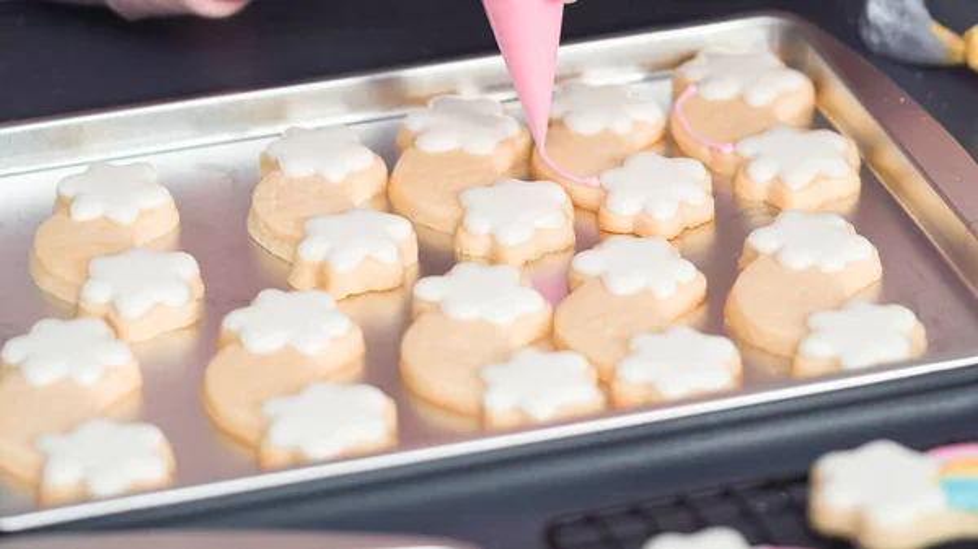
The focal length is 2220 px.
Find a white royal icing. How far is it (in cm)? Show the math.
Pixel: (481, 294)
Edges: (414, 287), (545, 300)
Span in pixels = sqrt((545 - 414)^2 + (300 - 287)^2) = 132 px
Real span ≈ 5.0 cm
Depth = focal length * real span / span in pixels = 2220 * 5.0 / 132 = 84.1 cm
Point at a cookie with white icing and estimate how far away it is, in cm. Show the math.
Pixel: (276, 355)
Edges: (206, 408), (339, 311)
Span in pixels = sqrt((339 - 206)^2 + (408 - 311)^2) = 165 px
Real span ≈ 6.1 cm
Depth = focal length * real span / span in pixels = 2220 * 6.1 / 165 = 82.1 cm
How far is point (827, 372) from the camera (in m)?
0.810
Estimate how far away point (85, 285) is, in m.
0.865
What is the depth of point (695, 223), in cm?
91.1
